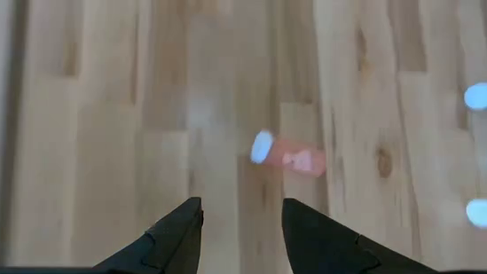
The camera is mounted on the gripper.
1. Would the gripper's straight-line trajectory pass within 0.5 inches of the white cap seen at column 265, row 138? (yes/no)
No
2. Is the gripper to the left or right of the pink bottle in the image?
Left
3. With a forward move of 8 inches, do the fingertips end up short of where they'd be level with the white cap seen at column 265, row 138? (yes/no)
No
